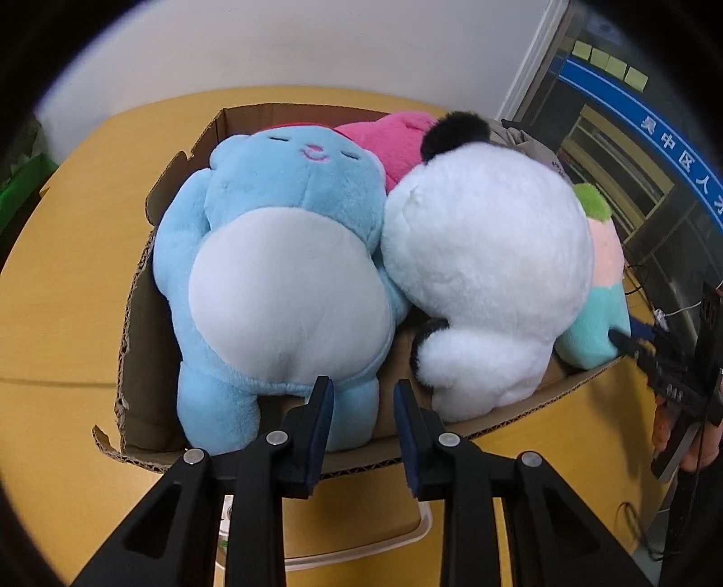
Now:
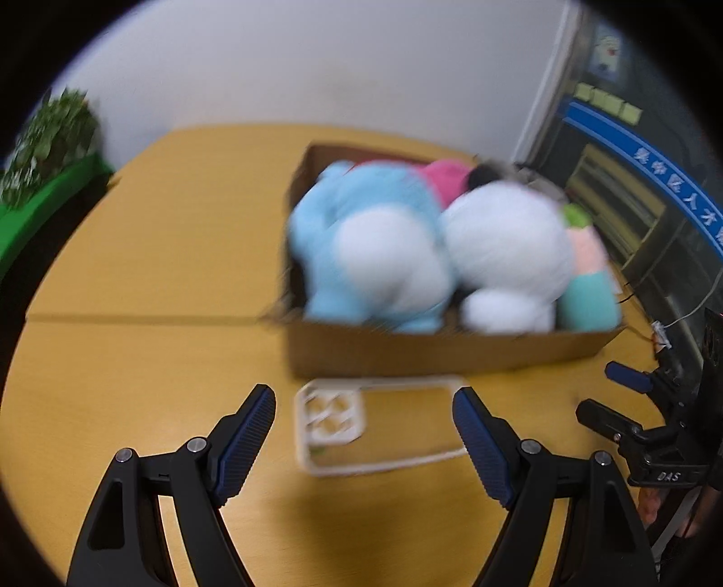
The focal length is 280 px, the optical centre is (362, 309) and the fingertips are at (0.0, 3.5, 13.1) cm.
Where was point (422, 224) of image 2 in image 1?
[339, 226]
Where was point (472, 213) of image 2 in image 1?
[433, 201]
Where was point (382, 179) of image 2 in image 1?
[277, 152]
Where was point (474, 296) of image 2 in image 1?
[434, 343]
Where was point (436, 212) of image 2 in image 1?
[372, 199]
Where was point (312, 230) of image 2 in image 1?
[174, 258]
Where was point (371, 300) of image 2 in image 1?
[249, 378]
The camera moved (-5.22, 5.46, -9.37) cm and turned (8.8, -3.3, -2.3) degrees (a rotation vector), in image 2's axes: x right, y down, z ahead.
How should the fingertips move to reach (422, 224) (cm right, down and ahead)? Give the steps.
Match in image 1: (339, 226)
Lens distortion: small
Without the rotation = (339, 226) rotated by (-8.8, 3.3, 2.3) degrees = (358, 271)
Shift in x = 358 - 422 = -64 px
Pixels from centre = 358 - 362 = -4 px
Depth = (focal length · move right - pixels from centre · move ahead) / shift = (280 · (-5.22) - (-4) · (-9.37)) / (-64) = (-1461.6 - 37.48) / (-64) = -1499.08 / (-64) = 23.4 cm
Right of the camera ≈ 5.3 cm
Down from the camera ≈ -7.5 cm
From the fingertips = (right, down, depth) - fingertips = (5.3, -7.5, 23.4) - (0.0, 3.5, 13.1) = (5.3, -11.0, 10.3) cm
Between the fingers? no
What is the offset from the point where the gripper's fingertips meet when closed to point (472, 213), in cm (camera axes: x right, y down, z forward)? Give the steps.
Match in image 1: (433, 201)
Lens distortion: too large to triangulate
Depth ≈ 22.0 cm
Right of the camera ≈ 9.6 cm
Down from the camera ≈ -8.3 cm
From the fingertips = (right, down, depth) - fingertips = (9.6, -8.3, 22.0) - (0.0, 3.5, 13.1) = (9.6, -11.8, 8.9) cm
Between the fingers? no
